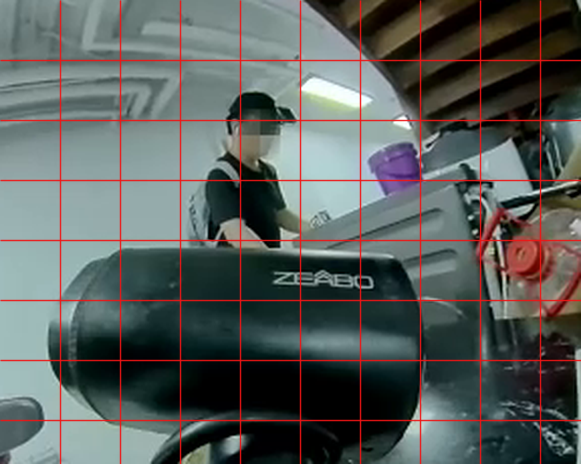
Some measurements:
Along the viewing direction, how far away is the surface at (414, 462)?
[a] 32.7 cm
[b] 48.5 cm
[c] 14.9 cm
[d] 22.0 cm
[d]

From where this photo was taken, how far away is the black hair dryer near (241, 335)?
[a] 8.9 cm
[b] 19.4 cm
[a]

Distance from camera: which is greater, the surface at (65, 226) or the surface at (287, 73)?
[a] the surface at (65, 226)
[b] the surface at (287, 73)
[b]

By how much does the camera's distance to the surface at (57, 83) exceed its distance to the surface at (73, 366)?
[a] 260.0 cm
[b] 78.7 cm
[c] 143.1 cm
[c]

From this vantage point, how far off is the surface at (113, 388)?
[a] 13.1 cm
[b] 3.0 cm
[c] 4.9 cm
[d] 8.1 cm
[d]

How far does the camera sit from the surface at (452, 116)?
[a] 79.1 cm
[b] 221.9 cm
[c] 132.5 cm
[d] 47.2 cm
[b]

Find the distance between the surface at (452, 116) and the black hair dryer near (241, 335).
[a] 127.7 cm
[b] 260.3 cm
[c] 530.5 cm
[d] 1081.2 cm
[b]

